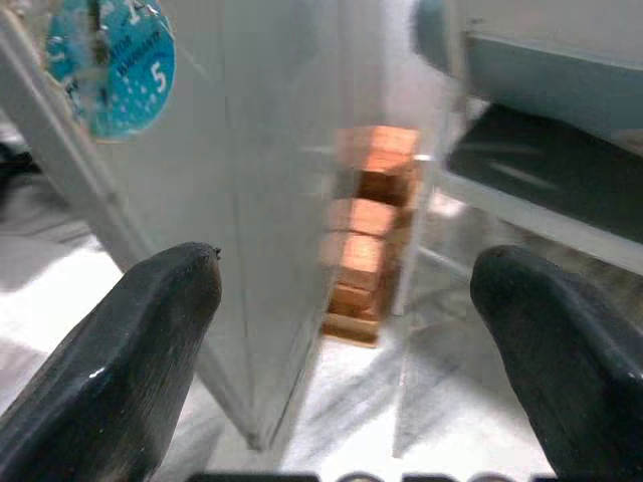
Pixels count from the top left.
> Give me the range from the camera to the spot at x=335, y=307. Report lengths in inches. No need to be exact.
34 inches.
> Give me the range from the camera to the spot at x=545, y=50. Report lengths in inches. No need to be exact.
18 inches.
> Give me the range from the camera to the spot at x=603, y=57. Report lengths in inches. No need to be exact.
17 inches.
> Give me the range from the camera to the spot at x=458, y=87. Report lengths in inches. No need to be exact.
23 inches.
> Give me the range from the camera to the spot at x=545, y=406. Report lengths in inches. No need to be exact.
3 inches.
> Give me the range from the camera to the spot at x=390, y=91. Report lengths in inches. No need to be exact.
39 inches.
